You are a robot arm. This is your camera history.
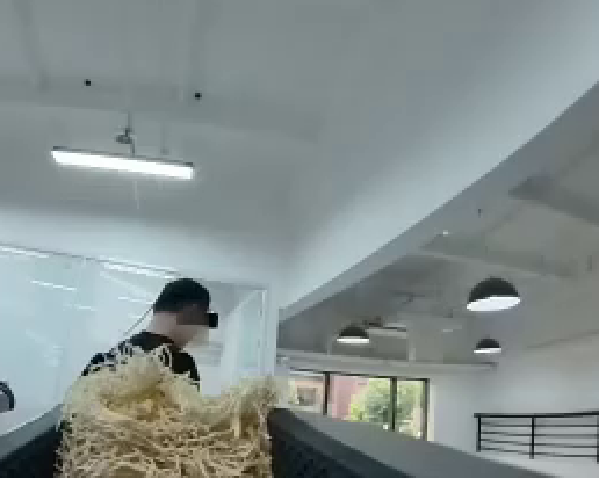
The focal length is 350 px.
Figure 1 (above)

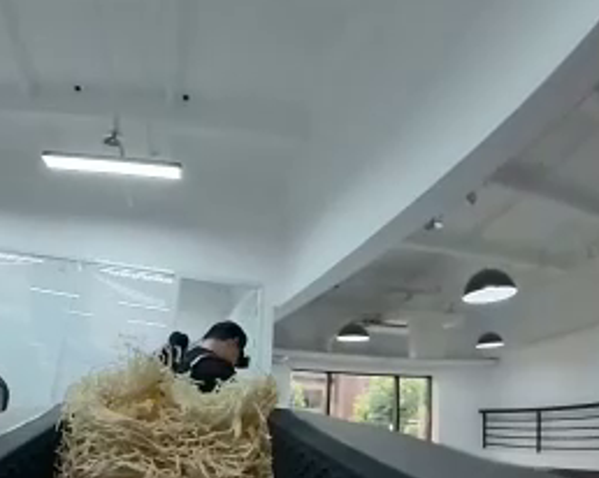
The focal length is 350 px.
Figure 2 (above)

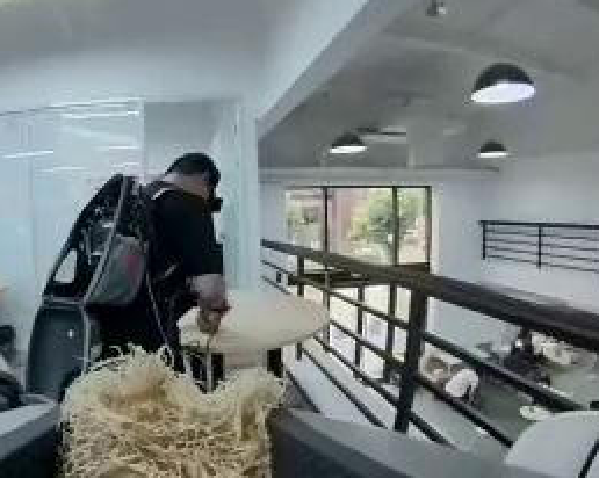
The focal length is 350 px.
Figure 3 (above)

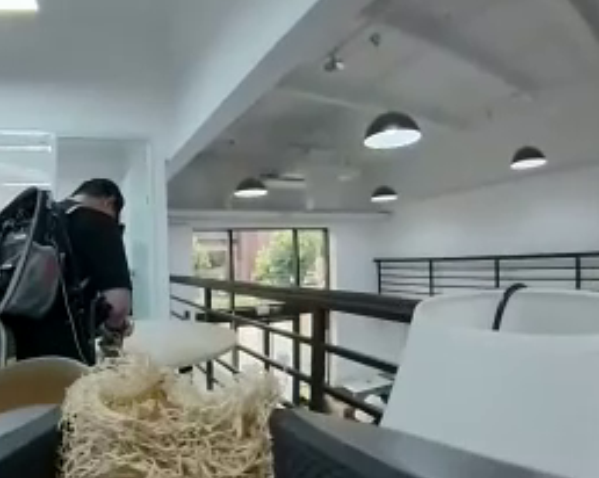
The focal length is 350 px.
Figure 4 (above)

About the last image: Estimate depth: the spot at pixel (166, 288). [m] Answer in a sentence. From where the picture was taken, the spot at pixel (166, 288) is about 3.14 m away.
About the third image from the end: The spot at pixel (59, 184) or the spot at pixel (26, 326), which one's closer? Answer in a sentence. Of the spot at pixel (26, 326) and the spot at pixel (59, 184), the one in front from the camera's view is the spot at pixel (26, 326).
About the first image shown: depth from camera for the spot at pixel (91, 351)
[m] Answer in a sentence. Looking through the camera, the spot at pixel (91, 351) is about 3.09 m away.
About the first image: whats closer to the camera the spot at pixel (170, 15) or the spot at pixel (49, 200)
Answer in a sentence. Between the spot at pixel (170, 15) and the spot at pixel (49, 200), the one closer to the camera is the spot at pixel (170, 15).
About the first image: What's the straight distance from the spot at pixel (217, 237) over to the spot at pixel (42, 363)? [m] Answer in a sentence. The estimated distance from the spot at pixel (42, 363) to the spot at pixel (217, 237) is 2.40 m.
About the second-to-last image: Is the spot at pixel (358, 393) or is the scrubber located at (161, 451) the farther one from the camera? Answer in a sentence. Comparing the spot at pixel (358, 393) with the scrubber located at (161, 451), the object at greater depth is the spot at pixel (358, 393).
